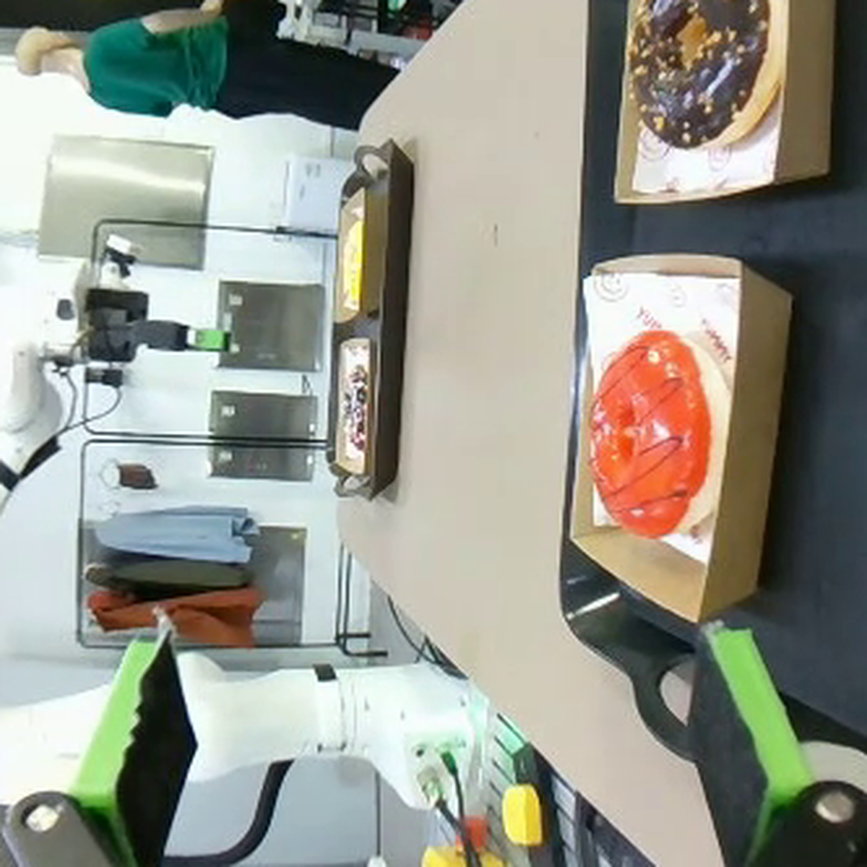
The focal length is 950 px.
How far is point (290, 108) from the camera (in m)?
3.13
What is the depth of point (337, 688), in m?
1.10
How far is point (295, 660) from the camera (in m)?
4.50
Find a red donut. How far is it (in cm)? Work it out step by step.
Location: (654, 430)
Endpoints: (650, 331), (650, 537)
Size in pixels = 537 - 331 = 206 px
Real size ≈ 8.9 cm
Depth = focal length × real size / size in pixels = 950 × 8.9 / 206 = 41.0 cm
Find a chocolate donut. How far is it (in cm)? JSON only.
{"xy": [706, 37], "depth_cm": 36.4}
